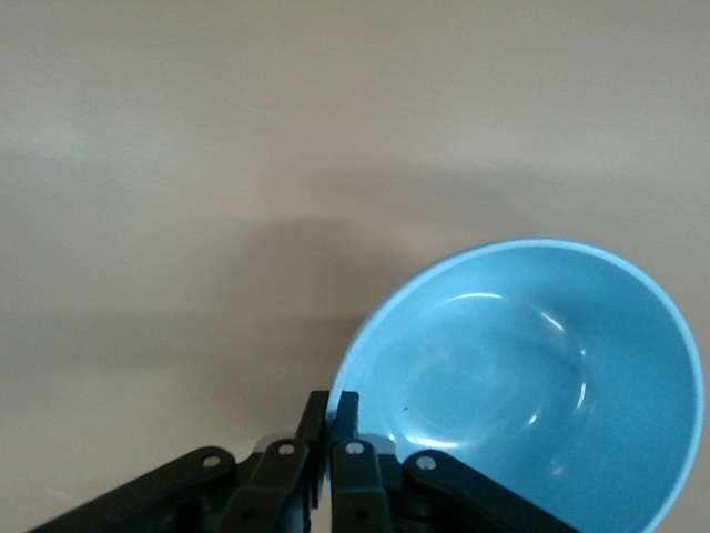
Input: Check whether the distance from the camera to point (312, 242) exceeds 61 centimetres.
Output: no
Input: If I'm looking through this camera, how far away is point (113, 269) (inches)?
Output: around 9.1 inches
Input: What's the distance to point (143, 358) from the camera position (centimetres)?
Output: around 24.3 centimetres
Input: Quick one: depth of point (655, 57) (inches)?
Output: around 10.0 inches
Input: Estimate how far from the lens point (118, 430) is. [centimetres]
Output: around 25.0 centimetres
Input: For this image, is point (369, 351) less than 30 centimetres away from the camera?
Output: yes
